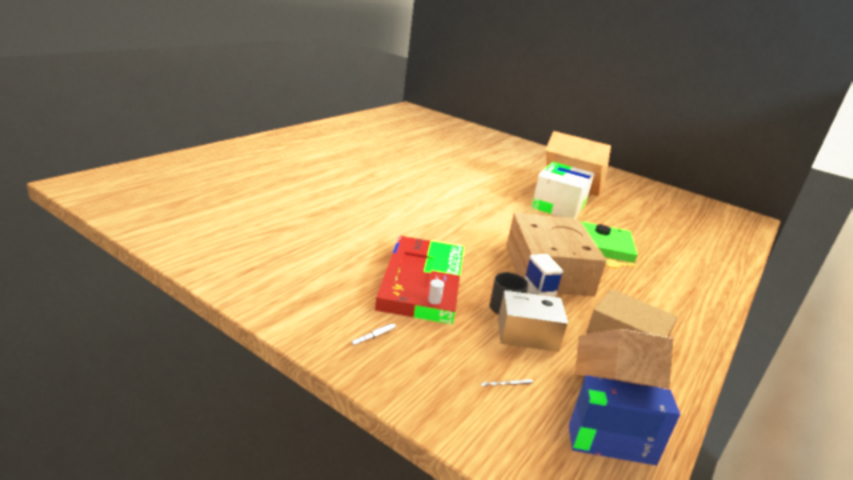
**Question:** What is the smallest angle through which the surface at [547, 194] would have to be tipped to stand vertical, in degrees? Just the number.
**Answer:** 0

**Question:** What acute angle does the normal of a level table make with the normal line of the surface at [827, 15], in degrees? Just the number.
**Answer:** 90

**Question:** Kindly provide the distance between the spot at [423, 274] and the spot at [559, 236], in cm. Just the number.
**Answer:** 22.8

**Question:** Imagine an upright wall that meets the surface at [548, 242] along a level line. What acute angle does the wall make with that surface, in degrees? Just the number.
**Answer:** 88

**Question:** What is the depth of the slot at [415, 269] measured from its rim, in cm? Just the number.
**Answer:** 0.5

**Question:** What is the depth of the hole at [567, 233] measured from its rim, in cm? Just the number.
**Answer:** 0.3

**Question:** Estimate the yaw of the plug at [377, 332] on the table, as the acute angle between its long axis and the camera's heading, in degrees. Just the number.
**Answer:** 45

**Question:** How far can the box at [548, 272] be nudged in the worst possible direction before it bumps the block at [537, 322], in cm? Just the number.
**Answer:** 2.7

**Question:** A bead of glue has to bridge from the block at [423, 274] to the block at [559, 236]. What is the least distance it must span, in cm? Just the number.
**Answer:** 8.2

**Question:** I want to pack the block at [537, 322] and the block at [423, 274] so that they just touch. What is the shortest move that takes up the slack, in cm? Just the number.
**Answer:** 5.9

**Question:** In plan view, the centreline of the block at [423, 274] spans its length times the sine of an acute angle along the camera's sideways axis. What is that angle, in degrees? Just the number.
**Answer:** 3

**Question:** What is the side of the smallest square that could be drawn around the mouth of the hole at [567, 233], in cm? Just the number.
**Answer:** 5.0

